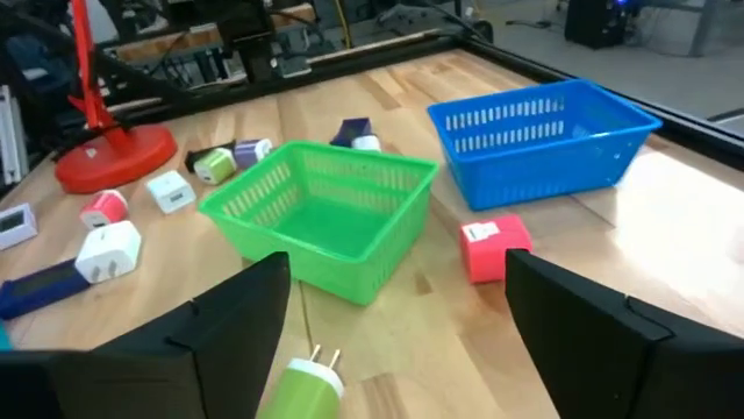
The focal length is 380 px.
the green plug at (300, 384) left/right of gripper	Left.
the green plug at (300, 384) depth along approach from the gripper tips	5 centimeters.
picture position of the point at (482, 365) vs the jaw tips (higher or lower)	Lower.
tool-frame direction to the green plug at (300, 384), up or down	Down.
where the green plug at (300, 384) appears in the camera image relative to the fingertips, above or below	Below.
